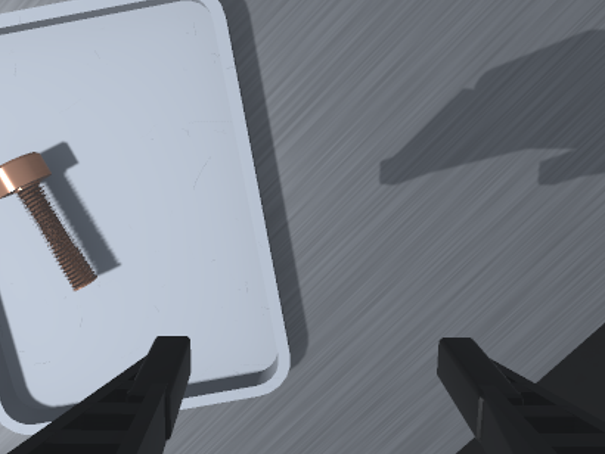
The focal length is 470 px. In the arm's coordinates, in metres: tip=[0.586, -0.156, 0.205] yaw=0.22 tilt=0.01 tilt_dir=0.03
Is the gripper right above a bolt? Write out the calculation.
Bolt: at (27, 186)
Where the gripper would land: (291, 232)
Offset right in the picture ~ -0.113 m
Offset up in the picture ~ 0.024 m
Picture right, in the arm's axes = (cos(yaw), sin(yaw)) = (cos(0.22), sin(0.22)) = (0.976, 0.218)
Picture up, in the arm's axes = (-sin(yaw), cos(yaw)) = (-0.218, 0.976)
Move = offset right * picture right + offset up * picture up = -0.113 * (0.976, 0.218) + 0.024 * (-0.218, 0.976) = (-0.116, -0.001) m
Target = tip + move = (0.586, -0.156) + (-0.116, -0.001) = (0.470, -0.157) m
Length of the move = sqrt((-0.116)**2 + (-0.001)**2) = 0.116 m
Lined up (within 0.02 m)? 0.116 >= 0.02, so no
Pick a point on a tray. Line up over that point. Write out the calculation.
Tray: at (109, 184)
Where the gripper would land: (291, 232)
Offset right in the picture ~ -0.084 m
Offset up in the picture ~ 0.023 m
Picture right, in the arm's axes = (cos(yaw), sin(yaw)) = (cos(0.22), sin(0.22)) = (0.976, 0.218)
Picture up, in the arm's axes = (-sin(yaw), cos(yaw)) = (-0.218, 0.976)
Move = offset right * picture right + offset up * picture up = -0.084 * (0.976, 0.218) + 0.023 * (-0.218, 0.976) = (-0.087, 0.004) m
Target = tip + move = (0.586, -0.156) + (-0.087, 0.004) = (0.499, -0.152) m
Length of the move = sqrt((-0.087)**2 + 0.004**2) = 0.087 m
Lined up before the move (within 0.02 m)? 0.087 >= 0.02, so no
